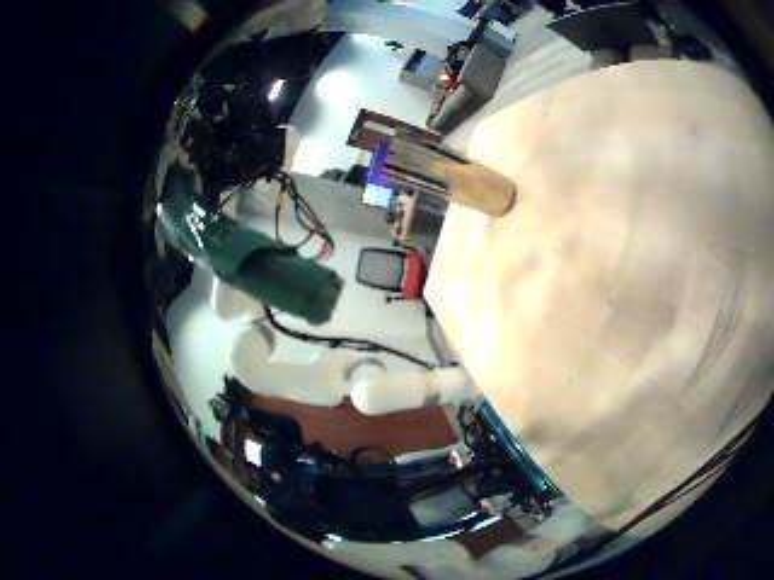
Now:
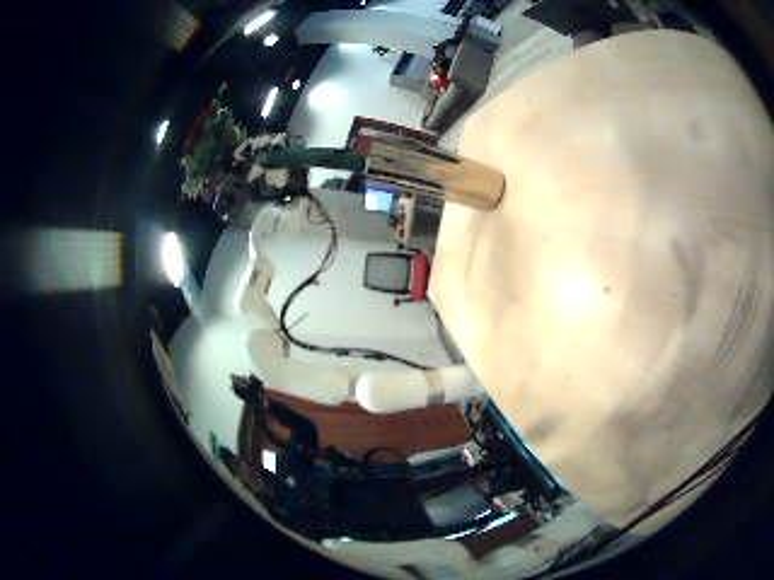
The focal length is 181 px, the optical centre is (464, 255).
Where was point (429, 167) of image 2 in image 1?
[437, 167]
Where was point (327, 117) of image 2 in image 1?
[332, 107]
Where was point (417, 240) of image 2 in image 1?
[415, 238]
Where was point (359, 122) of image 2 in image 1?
[364, 114]
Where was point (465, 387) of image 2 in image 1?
[460, 389]
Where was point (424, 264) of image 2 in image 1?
[419, 263]
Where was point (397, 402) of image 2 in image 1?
[392, 401]
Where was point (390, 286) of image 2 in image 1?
[383, 283]
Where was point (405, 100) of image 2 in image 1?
[413, 97]
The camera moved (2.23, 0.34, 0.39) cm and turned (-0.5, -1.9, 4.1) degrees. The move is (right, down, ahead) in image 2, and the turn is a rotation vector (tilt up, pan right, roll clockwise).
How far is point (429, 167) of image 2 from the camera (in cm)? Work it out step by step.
Match in image 1: (437, 167)
Lens distortion: small
With the camera's turn undone = (437, 167) rotated by (0.5, 1.9, -4.1) degrees = (437, 167)
Shift in x = 437 − 429 = 8 px, too small to triangulate
Estimated depth ≈ 30.7 cm
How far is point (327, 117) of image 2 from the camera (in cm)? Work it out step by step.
Match in image 1: (332, 107)
Lens distortion: too large to triangulate
Estimated depth ≈ 235.0 cm
